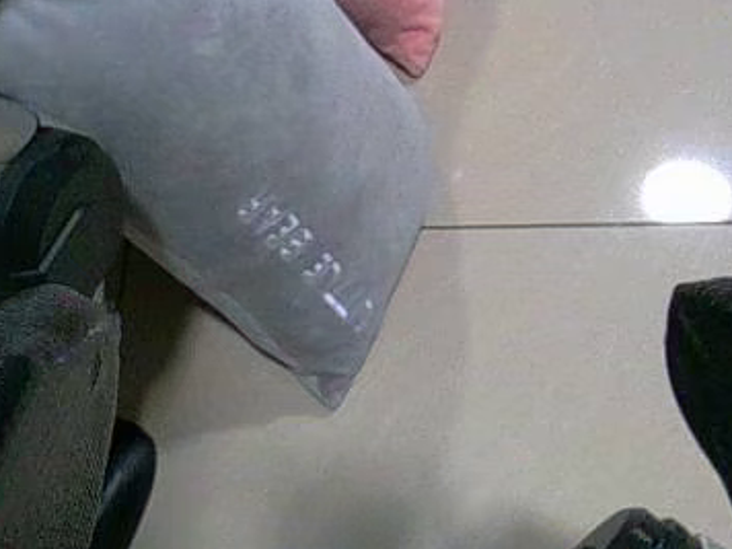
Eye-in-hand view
(1) Which one is less deep in the scene, the surface at [210, 494] or the surface at [79, 463]?
Solution: surface at [79, 463]
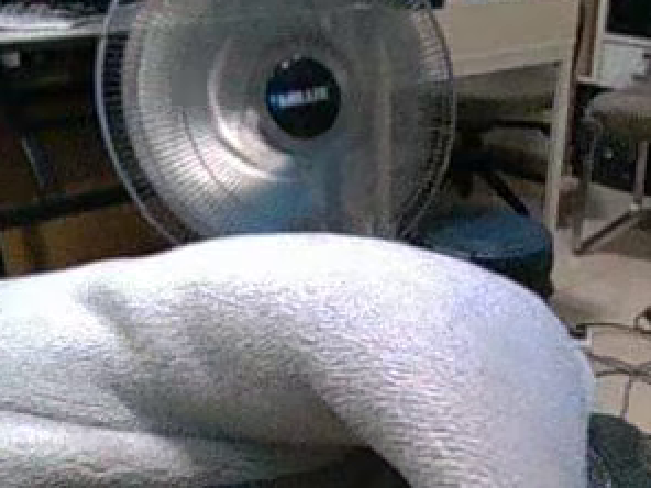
(2) Which one is less deep in the scene, the surface at [300, 392] or the surface at [179, 223]?
Solution: surface at [300, 392]
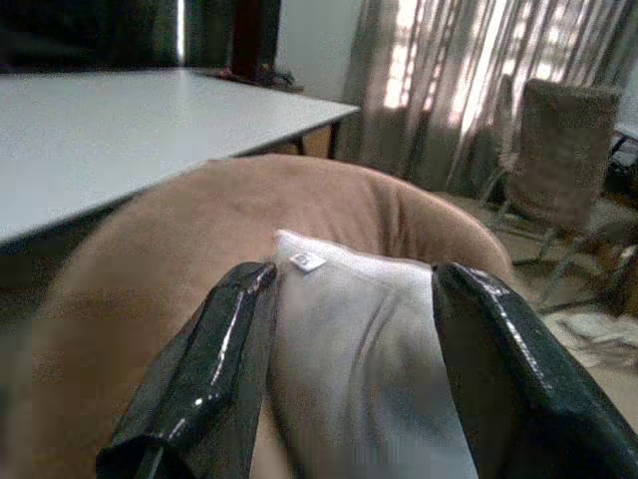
(3) Which one is less deep in the scene, the surface at [110, 195] or the surface at [105, 399]?
Solution: surface at [105, 399]
